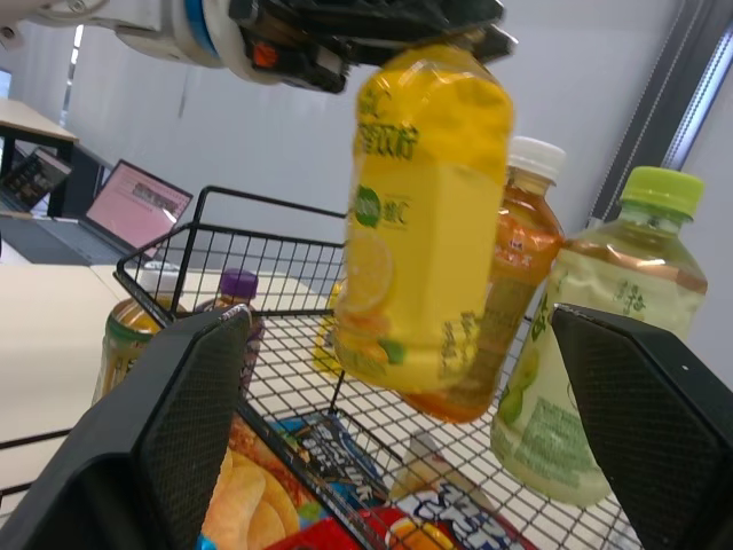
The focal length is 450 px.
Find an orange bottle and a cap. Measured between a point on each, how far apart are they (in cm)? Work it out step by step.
Orange bottle: pixel (528, 232), depth ≈ 21.2 cm
Cap: pixel (662, 188), depth ≈ 19.6 cm
Difference across the image ≈ 5.7 cm
Depth difference = 21.2 − 19.6 = 1.6 cm
Straight-line distance = √(difference across the image² + depth difference²) = √(5.7² + 1.6²) = 5.9 cm
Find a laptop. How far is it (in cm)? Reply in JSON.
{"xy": [146, 197], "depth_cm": 117.0}
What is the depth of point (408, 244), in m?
0.160
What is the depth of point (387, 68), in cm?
16.0
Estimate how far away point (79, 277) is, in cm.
60.7
